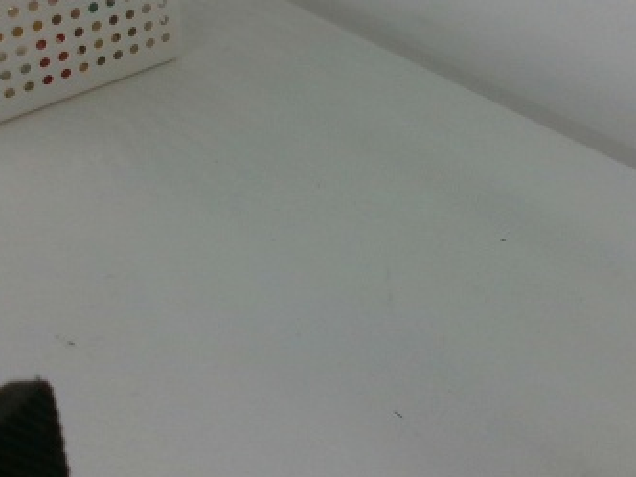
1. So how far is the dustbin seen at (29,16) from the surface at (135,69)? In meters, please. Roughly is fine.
~0.12 meters.
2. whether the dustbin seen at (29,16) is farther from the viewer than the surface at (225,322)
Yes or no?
Yes.
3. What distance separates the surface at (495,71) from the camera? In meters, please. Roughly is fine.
~0.78 meters.
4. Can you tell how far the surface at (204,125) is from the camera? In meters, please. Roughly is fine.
~0.69 meters.
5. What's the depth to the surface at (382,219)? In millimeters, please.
~609 millimeters.
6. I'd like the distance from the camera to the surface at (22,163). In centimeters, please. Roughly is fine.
~65 centimeters.
